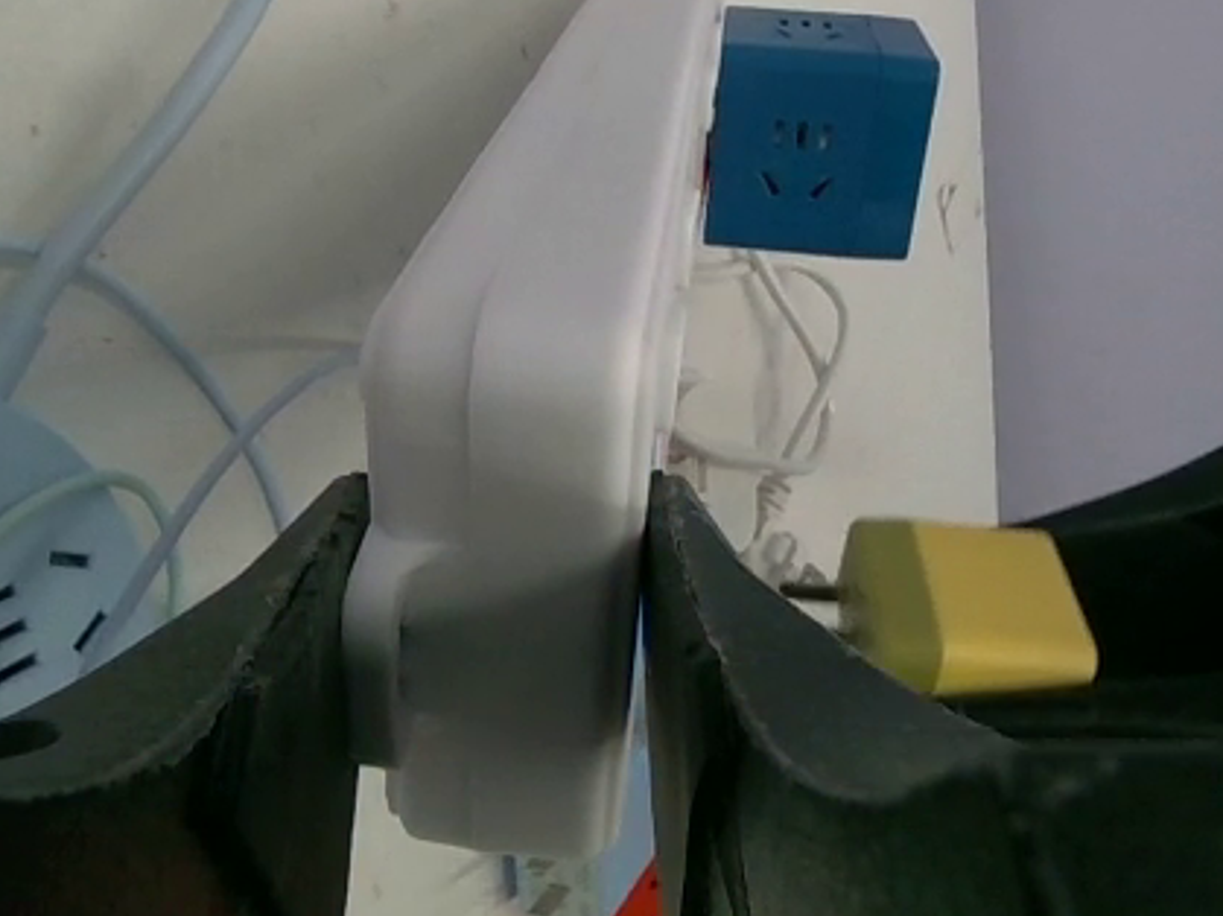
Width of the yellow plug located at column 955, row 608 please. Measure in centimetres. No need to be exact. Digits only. 5
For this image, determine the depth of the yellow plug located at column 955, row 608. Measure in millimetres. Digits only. 232
